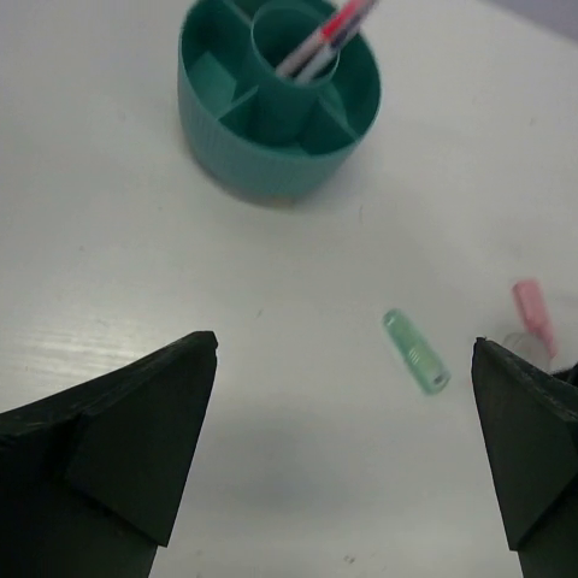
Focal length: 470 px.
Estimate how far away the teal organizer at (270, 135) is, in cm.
34.8
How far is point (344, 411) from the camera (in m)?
0.402
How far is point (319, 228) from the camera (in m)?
0.428
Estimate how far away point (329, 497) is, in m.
0.382
